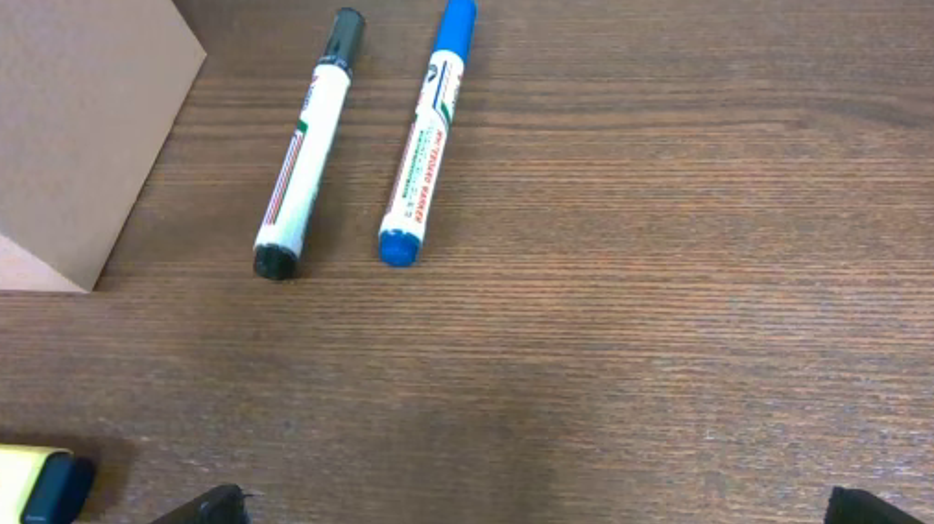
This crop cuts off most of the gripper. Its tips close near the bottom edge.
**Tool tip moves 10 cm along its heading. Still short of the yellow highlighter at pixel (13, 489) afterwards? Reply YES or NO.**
NO

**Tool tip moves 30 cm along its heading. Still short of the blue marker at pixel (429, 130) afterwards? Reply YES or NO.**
NO

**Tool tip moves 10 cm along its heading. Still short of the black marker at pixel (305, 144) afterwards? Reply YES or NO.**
YES

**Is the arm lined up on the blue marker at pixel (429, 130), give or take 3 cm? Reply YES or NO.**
NO

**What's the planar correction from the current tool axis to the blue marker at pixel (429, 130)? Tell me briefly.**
Move 4.6 cm left and 3.3 cm up.

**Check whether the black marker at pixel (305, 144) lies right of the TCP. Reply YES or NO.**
NO

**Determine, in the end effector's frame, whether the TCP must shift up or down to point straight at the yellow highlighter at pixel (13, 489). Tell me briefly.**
You'd move down.

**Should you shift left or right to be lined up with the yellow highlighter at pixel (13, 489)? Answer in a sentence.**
To grasp the yellow highlighter at pixel (13, 489), the jaws have to slide left.

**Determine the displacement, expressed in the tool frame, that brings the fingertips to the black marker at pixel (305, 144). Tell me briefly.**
Shift 9.6 cm left, 2.7 cm up and 17.0 cm forward.

